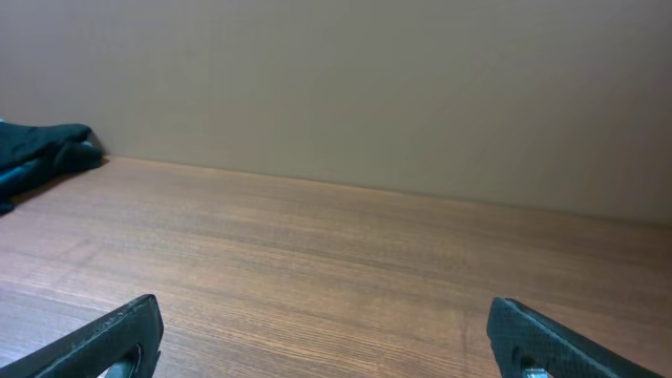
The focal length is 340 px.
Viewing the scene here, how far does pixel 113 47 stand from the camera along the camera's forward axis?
0.616 meters

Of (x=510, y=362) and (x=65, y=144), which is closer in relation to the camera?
(x=510, y=362)

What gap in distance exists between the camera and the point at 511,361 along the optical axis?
0.277 ft

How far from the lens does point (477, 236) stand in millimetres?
495

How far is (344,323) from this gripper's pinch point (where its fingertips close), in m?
0.263

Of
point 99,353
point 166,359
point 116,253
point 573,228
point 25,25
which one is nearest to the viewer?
point 99,353

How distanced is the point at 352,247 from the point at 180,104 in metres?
0.436

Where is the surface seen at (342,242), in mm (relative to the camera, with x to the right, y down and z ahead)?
(14, 74, 470)

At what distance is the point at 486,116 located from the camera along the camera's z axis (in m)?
0.530

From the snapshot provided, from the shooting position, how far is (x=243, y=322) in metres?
0.333

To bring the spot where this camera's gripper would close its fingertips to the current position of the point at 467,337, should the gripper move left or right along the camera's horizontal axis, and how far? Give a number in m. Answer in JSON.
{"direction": "right", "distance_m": 0.131}

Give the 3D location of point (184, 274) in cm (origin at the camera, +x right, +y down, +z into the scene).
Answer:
(-17.3, 10.1, 39.5)

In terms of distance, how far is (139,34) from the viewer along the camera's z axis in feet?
1.943

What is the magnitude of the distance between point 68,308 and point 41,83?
23.14 inches

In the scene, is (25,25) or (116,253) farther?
(25,25)

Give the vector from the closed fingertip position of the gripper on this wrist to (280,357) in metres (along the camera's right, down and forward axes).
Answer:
(-0.046, 0.115, 0.205)

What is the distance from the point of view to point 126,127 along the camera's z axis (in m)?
0.698

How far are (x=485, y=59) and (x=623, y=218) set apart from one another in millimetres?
359

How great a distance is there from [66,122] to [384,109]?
68.0 centimetres

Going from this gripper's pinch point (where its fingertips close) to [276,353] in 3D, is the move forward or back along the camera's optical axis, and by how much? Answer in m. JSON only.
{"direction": "forward", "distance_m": 0.208}

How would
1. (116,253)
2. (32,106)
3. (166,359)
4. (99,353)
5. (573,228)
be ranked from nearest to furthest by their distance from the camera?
(99,353), (166,359), (116,253), (573,228), (32,106)

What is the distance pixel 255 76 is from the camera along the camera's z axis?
1.914 feet

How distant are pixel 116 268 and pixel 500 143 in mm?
571

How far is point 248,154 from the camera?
0.663 meters

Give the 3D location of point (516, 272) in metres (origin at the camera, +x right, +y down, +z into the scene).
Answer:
(0.229, 0.106, 0.423)

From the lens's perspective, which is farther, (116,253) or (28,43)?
(28,43)

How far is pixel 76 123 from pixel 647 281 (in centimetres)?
101.7
